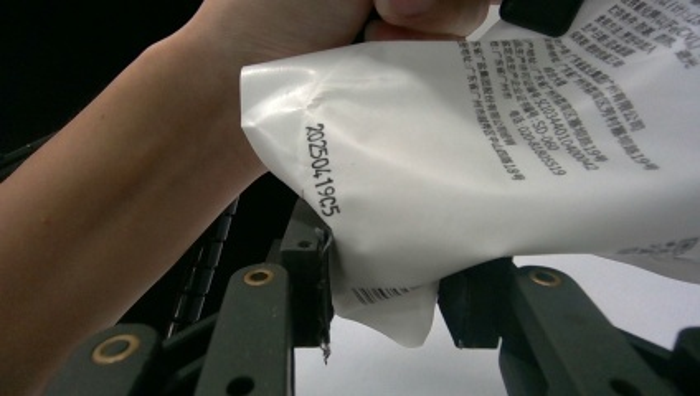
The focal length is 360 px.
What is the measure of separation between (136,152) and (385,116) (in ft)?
0.292

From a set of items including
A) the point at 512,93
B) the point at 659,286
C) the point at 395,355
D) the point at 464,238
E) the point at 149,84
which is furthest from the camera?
the point at 395,355

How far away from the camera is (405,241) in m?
0.076

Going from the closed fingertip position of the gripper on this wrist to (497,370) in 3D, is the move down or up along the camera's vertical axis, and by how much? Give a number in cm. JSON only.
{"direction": "down", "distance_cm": 9.5}

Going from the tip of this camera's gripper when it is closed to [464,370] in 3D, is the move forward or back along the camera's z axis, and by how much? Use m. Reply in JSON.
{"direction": "forward", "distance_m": 0.105}

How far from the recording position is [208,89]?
0.119 m

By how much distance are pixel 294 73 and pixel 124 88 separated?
0.198 ft

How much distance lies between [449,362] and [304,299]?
0.188m

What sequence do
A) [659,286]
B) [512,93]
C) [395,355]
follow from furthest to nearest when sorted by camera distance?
[395,355] → [659,286] → [512,93]

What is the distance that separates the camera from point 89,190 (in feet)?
0.388

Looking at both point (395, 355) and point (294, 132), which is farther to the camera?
point (395, 355)

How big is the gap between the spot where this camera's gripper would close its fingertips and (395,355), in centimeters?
17.9

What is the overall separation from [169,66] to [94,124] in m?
0.032

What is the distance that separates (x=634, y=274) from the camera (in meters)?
0.212

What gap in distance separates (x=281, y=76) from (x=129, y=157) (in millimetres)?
61

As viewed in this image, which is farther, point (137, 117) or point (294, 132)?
point (137, 117)

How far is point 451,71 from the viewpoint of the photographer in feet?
0.324

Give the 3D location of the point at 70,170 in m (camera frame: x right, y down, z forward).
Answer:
(-0.091, -0.009, 0.117)

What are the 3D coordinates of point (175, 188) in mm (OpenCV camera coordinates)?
(-63, -3, 129)

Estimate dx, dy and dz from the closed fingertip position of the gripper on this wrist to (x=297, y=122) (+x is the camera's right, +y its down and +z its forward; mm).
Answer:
(-22, -26, -19)

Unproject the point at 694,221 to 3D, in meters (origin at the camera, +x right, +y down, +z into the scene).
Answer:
(0.076, 0.005, 0.079)

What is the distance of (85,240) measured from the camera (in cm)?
12.2

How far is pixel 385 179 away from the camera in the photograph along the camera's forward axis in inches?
3.03

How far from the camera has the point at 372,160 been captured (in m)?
0.078

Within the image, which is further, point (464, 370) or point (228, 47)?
point (464, 370)

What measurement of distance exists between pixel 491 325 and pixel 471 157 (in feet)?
0.120

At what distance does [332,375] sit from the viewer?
0.269 meters
